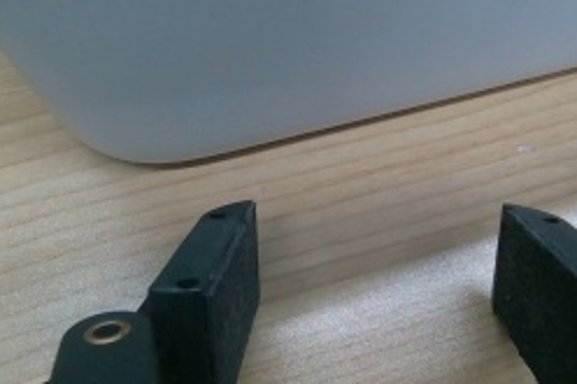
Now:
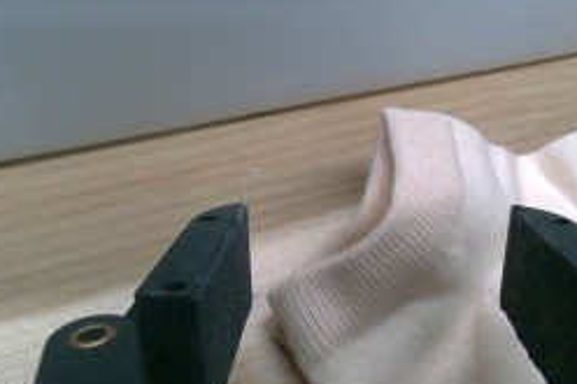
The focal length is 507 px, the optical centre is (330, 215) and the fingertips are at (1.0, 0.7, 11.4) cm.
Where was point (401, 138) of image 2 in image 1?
out of view
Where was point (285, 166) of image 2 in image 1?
[557, 144]
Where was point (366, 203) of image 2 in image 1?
out of view
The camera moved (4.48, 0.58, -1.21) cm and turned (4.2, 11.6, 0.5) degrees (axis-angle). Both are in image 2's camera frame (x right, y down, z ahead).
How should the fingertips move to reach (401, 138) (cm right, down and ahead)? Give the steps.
Same point in image 1: out of view, so can't triangulate
Depth by eye: about 12.2 cm
Right of the camera = (x - centre x) * depth / focal length = (401 - 330) * 12.2 / 507 = 1.7 cm
Down from the camera = (y - centre y) * depth / focal length = (138 - 215) * 12.2 / 507 = -1.9 cm
From the fingertips = (right, down, depth) - fingertips = (1.7, -1.9, 12.2) - (1.0, 0.7, 11.4) = (0.7, -2.6, 0.8) cm
Between the fingers? no
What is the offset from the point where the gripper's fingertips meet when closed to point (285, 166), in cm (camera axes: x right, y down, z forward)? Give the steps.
Same point in image 1: (557, 144)
Lens distortion: small
Corrected for the turn = (557, 144) rotated by (-4.2, -11.6, -0.5) degrees = (441, 184)
Parallax in x = 441 - 285 = 156 px
Pixels from centre = 441 - 330 = 111 px
Depth = (focal length * move right - pixels from centre * move ahead) / parallax = (507 * 4.48 - 111 * (-1.21)) / 156 = (2271.36 - (-134.31)) / 156 = 2405.67 / 156 = 15.4 cm
Right of the camera = (x - centre x) * depth / focal length = (285 - 330) * 15.4 / 507 = -1.4 cm
Down from the camera = (y - centre y) * depth / focal length = (166 - 215) * 15.4 / 507 = -1.5 cm
From the fingertips = (right, down, depth) - fingertips = (-1.4, -1.5, 15.4) - (1.0, 0.7, 11.4) = (-2.4, -2.2, 4.0) cm
Between the fingers? no
